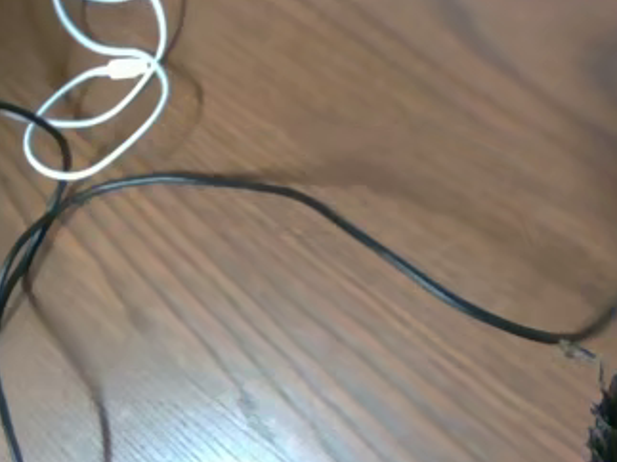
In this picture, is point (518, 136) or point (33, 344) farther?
point (33, 344)

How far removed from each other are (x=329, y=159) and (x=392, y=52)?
0.215 feet

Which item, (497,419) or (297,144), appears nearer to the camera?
(497,419)

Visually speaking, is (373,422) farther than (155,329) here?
No

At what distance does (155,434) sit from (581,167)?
0.822 ft

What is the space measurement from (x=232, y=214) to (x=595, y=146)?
0.182 m

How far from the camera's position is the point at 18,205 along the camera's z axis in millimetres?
377

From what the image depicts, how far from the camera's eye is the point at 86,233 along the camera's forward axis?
0.359 meters

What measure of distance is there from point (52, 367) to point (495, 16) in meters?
0.308

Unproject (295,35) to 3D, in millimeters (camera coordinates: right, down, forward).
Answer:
(-8, -110, 346)

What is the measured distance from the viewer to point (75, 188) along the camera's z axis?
1.205 feet

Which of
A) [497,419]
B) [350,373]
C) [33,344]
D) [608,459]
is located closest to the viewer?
[608,459]

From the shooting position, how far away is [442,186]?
1.014ft

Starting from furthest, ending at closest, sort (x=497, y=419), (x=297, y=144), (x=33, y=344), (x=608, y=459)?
(x=33, y=344) > (x=297, y=144) > (x=497, y=419) > (x=608, y=459)

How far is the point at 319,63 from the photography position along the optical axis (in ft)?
1.110

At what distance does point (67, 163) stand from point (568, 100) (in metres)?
0.281

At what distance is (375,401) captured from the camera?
0.982 feet

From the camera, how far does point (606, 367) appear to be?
27.6 cm

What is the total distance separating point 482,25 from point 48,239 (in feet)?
0.895

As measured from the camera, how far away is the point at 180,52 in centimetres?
36.4

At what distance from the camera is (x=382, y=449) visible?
29.4cm

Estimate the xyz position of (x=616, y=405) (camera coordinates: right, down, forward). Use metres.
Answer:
(0.042, 0.024, 0.088)

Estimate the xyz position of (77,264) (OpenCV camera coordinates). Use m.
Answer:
(-0.137, 0.020, 0.357)
